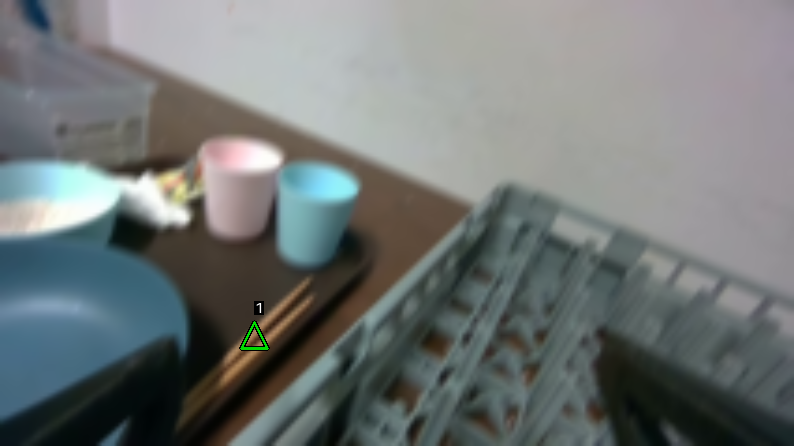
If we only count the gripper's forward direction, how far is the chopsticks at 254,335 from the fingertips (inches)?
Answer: 6.5 inches
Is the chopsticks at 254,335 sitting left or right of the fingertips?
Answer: Left
